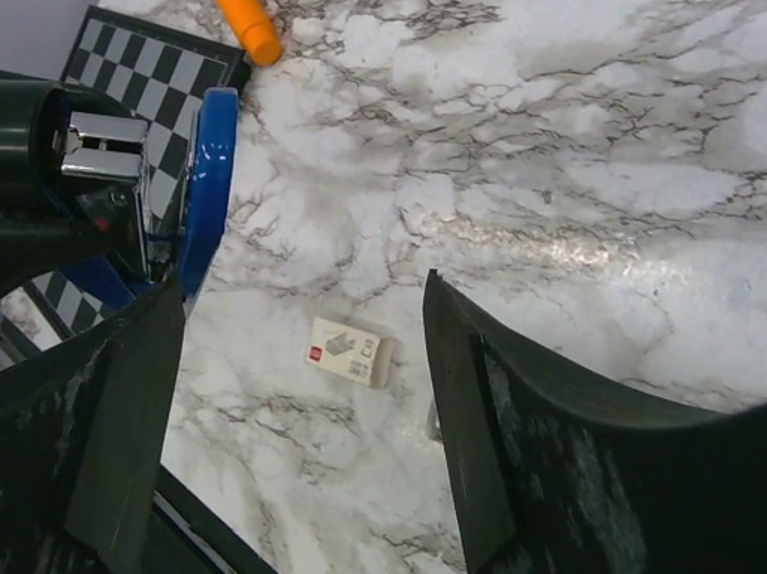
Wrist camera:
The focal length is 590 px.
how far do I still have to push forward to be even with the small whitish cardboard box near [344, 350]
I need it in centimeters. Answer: about 8.8 centimeters
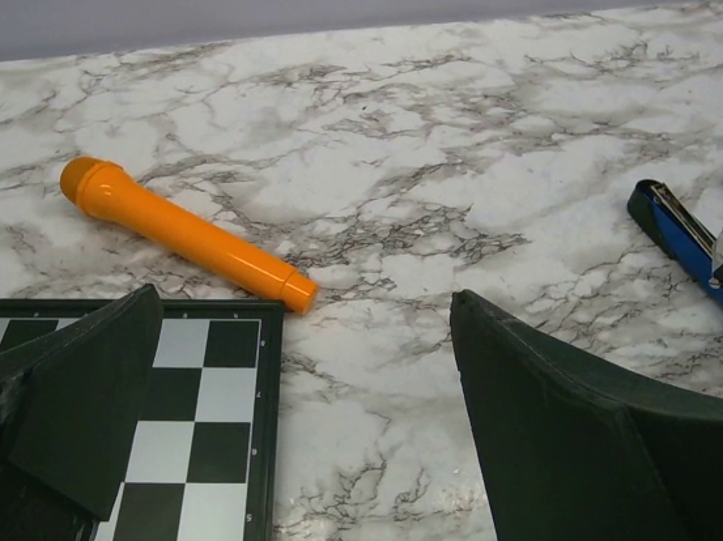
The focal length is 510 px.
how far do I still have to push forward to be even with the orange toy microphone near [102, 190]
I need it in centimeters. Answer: about 20.7 centimeters
